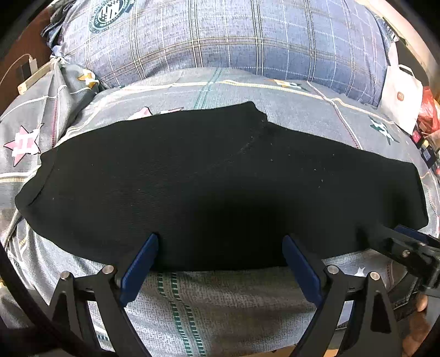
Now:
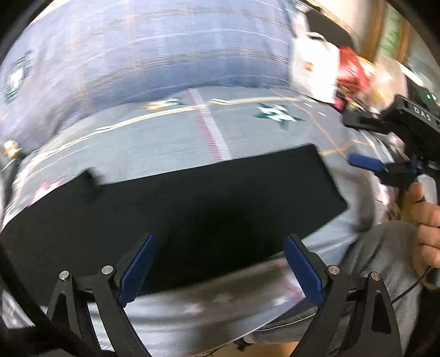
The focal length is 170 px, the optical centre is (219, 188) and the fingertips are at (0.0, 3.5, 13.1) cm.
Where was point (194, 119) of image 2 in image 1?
[327, 107]
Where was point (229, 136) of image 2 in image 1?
[358, 133]
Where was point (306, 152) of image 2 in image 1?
[413, 168]
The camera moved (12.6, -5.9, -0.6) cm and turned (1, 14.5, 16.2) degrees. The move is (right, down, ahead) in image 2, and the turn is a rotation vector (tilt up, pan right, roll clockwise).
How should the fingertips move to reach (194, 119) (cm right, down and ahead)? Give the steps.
In image 1: (327, 107)
Lens distortion: too large to triangulate
Depth ≈ 27.7 cm
Right of the camera ≈ -4.4 cm
Down from the camera ≈ -12.1 cm
Offset = (right, down, depth) - fingertips = (-4.4, -12.1, 27.7) - (0.0, 3.5, 13.1) = (-4.4, -15.6, 14.6) cm
Between the fingers? no
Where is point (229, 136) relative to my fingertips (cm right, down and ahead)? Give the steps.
In image 1: (358, 133)
Lens distortion: too large to triangulate
Depth ≈ 25.2 cm
Right of the camera ≈ 1.6 cm
Down from the camera ≈ -8.0 cm
Offset = (right, down, depth) - fingertips = (1.6, -8.0, 25.2) - (0.0, 3.5, 13.1) = (1.6, -11.5, 12.1) cm
Between the fingers? no
